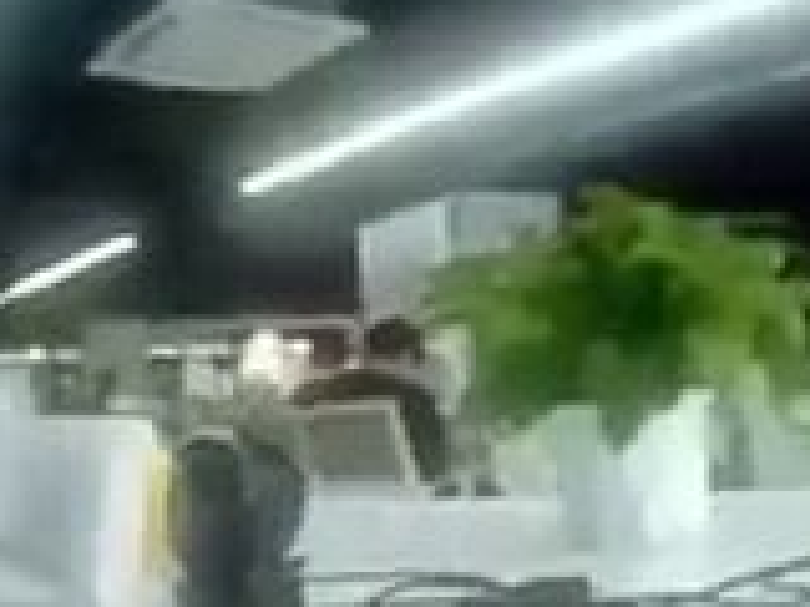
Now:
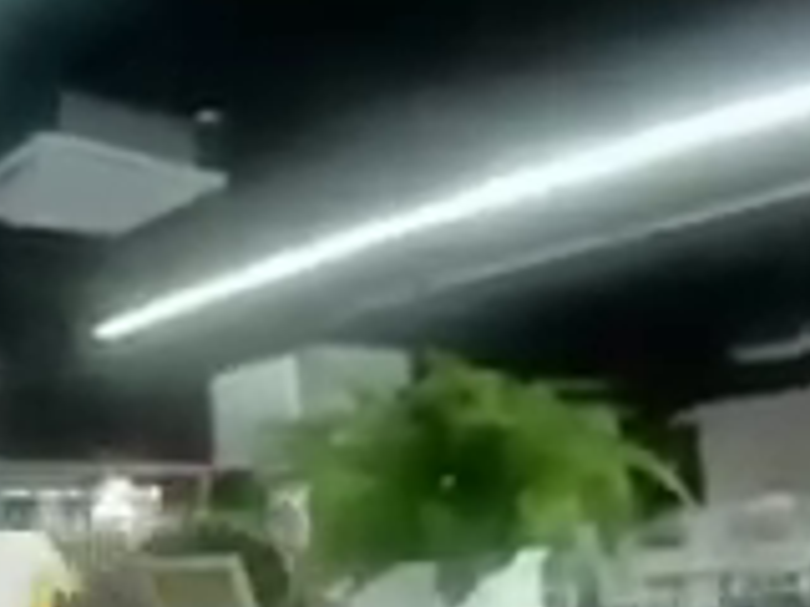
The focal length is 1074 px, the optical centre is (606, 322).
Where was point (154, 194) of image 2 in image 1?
[296, 48]
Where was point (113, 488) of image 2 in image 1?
[262, 343]
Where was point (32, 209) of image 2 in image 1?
[172, 69]
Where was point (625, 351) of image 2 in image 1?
[779, 195]
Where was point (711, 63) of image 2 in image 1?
out of view
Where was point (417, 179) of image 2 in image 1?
[563, 25]
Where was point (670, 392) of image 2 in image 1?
out of view
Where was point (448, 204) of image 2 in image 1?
[595, 50]
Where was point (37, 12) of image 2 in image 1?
out of view
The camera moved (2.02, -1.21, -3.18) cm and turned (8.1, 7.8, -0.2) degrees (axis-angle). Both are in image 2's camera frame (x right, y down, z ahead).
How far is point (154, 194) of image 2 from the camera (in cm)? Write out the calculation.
In image 1: (296, 48)
Lens distortion: too large to triangulate
Depth ~ 391.1 cm
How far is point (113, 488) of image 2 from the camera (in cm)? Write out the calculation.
In image 1: (262, 343)
Lens distortion: too large to triangulate
Depth ~ 469.5 cm
